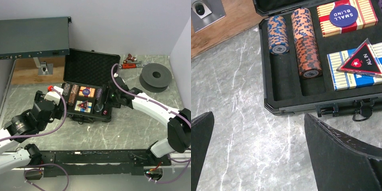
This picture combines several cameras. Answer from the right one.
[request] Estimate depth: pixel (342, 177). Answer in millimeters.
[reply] 80 mm
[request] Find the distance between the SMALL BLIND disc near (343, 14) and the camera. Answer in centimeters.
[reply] 31.8 cm
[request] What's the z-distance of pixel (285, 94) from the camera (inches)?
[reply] 13.1 in
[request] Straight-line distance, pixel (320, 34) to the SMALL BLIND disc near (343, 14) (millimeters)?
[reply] 49 mm
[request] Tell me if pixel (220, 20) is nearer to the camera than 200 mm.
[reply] nope
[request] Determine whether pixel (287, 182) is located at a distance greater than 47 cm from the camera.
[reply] nope
